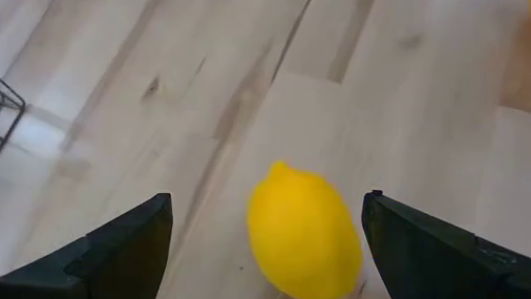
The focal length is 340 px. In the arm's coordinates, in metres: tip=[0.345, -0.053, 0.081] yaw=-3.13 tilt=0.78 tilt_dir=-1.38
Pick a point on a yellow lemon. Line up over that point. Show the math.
Yellow lemon: at (303, 234)
Going straight down, the gripper lands at: (279, 232)
Offset right in the image ≈ 0.010 m
Offset up in the image ≈ -0.001 m
Image right, in the arm's axes = (cos(yaw), sin(yaw)) = (cos(-3.13), sin(-3.13)) = (-1.000, -0.012)
Image up, in the arm's axes = (-sin(yaw), cos(yaw)) = (0.012, -1.000)
Move = offset right × image right + offset up × image up = 0.010 × (-1.000, -0.012) + (-0.001) × (0.012, -1.000) = (-0.010, 0.001) m
Target = tip + move = (0.345, -0.053) + (-0.010, 0.001) = (0.335, -0.052) m
Distance to move = √((-0.010)² + 0.001²) = 0.010 m
Lined up to begin with (within 0.02 m)? 0.010 < 0.02, so yes
